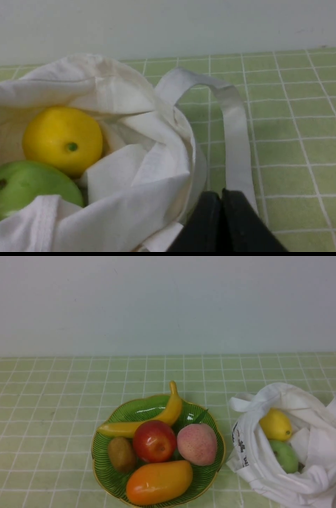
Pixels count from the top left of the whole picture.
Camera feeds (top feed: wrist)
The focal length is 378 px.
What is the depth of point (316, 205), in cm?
33.0
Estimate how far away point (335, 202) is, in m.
0.33
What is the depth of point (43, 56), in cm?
58.7
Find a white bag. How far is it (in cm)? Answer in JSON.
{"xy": [133, 197], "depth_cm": 23.5}
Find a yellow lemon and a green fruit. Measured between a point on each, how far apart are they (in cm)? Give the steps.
Yellow lemon: at (63, 138), depth: about 29.4 cm
Green fruit: at (23, 187), depth: about 25.1 cm
Difference across the image: about 3.1 cm
Depth difference = 29.4 - 25.1 = 4.3 cm
Straight-line distance = sqrt(difference across the image^2 + depth difference^2) = sqrt(3.1^2 + 4.3^2) = 5.3 cm
